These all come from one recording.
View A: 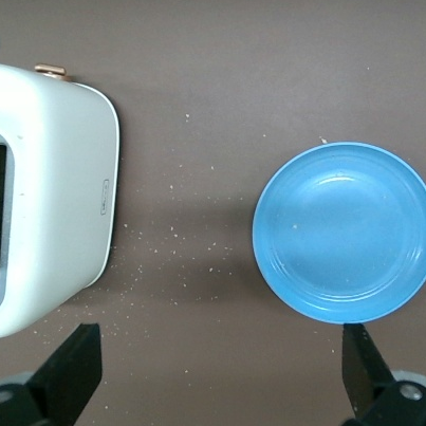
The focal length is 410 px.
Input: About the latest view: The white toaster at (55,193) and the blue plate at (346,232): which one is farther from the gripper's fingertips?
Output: the blue plate
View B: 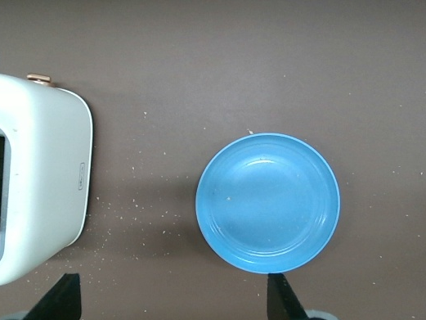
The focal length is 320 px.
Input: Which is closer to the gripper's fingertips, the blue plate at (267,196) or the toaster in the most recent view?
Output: the toaster
